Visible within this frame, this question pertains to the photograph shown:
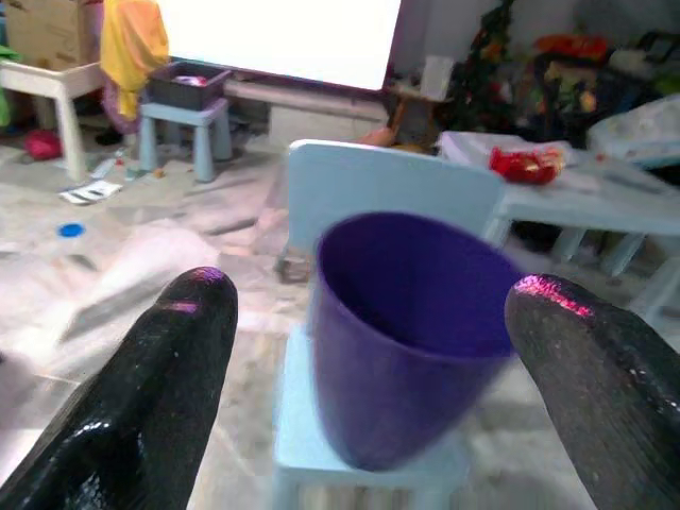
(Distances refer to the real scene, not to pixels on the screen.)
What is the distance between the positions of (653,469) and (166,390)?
73mm

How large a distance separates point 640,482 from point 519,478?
1.036m

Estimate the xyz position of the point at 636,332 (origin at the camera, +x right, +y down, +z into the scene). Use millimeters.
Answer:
(48, 13, 69)

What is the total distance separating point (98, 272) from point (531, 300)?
1375 millimetres

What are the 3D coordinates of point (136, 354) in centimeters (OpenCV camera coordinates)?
(-3.1, 1.5, 6.4)

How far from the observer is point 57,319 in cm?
108.4

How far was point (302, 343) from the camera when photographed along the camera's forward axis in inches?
31.04

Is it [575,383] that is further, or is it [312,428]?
[312,428]

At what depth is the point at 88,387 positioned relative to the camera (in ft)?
0.202

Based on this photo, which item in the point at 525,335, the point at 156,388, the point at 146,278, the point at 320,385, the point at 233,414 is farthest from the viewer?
the point at 146,278

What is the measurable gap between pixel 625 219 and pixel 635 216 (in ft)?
0.124

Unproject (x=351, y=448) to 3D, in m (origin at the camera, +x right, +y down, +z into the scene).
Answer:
(0.012, 0.268, 0.587)

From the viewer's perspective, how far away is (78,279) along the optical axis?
3.964 ft

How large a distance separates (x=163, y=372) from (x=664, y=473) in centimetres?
7.5

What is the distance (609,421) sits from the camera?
69 mm

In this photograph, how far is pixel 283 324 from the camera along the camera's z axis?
1.195m

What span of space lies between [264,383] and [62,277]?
2.183 ft

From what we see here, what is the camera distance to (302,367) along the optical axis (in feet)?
2.448

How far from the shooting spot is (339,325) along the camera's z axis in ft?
1.482

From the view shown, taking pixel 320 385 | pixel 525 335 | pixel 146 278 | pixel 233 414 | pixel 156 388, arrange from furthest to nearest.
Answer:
pixel 146 278
pixel 233 414
pixel 320 385
pixel 525 335
pixel 156 388

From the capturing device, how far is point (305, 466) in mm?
605

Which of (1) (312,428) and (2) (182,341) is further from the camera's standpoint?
(1) (312,428)
